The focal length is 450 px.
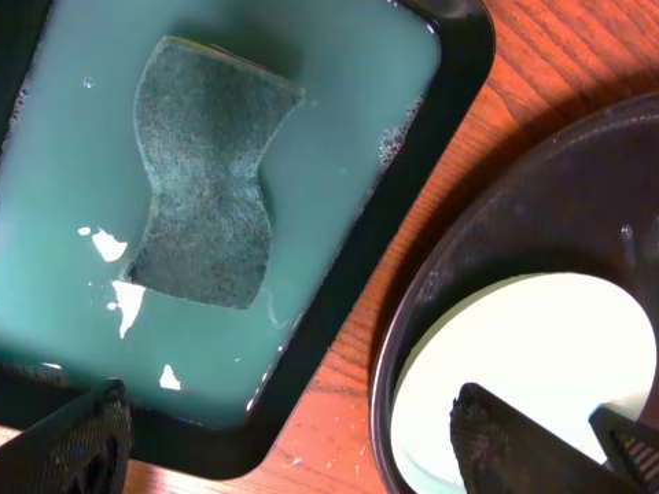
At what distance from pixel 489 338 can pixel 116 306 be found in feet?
0.73

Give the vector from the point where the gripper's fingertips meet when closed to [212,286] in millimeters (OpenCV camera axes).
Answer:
(-48, -15, 119)

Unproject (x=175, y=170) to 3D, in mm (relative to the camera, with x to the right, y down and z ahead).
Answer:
(-72, -35, 201)

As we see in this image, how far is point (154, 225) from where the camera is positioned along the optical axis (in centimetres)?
20.5

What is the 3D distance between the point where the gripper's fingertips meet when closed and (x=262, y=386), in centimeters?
18.5

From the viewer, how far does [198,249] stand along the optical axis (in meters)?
0.21

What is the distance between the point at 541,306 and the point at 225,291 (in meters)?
0.19

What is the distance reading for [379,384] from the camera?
27.1 cm

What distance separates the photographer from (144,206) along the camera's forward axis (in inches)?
8.65

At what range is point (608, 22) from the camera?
0.825 feet

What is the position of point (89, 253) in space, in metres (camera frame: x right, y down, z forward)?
(-0.124, 0.003, 0.221)

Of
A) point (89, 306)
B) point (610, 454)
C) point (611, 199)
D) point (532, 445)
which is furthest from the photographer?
point (610, 454)

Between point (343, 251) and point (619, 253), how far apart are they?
0.604ft

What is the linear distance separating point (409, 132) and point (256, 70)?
8.8 centimetres

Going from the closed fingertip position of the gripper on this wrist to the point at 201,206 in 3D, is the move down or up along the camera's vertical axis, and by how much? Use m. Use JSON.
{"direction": "up", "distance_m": 0.053}

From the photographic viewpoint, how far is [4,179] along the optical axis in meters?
0.20

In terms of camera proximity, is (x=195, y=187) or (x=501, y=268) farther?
(x=501, y=268)

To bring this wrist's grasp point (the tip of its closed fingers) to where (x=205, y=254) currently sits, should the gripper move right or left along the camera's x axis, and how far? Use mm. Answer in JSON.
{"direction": "left", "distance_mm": 50}

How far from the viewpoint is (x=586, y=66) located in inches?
10.12

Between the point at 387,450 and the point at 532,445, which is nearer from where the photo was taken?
the point at 532,445

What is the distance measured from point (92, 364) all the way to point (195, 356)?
5.8 cm

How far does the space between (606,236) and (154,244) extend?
0.884 feet

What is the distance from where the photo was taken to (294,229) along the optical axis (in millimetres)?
242

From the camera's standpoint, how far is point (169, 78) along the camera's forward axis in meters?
0.19

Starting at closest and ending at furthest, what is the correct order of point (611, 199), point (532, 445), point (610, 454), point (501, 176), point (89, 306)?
point (532, 445) → point (89, 306) → point (501, 176) → point (611, 199) → point (610, 454)

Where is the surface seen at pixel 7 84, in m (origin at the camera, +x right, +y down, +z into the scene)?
(-0.136, -0.069, 0.177)

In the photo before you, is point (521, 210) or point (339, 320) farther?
point (521, 210)
